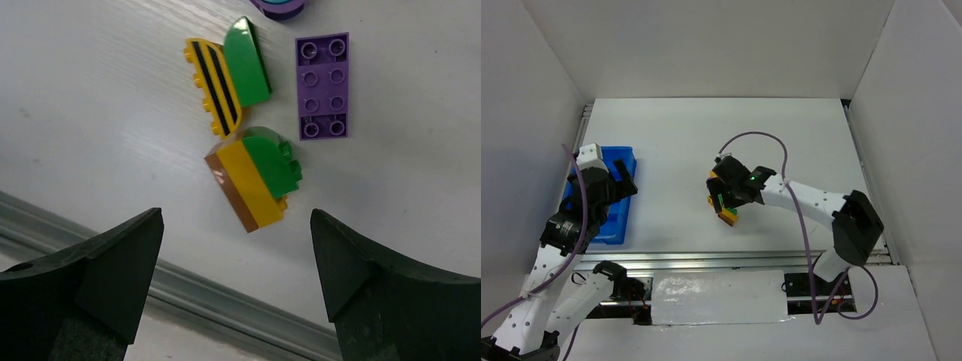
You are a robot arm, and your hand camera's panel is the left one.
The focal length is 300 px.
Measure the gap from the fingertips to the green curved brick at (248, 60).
9.1 centimetres
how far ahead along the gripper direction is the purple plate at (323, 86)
8.1 centimetres
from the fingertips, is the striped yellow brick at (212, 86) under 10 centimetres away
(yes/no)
yes
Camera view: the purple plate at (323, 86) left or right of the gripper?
right
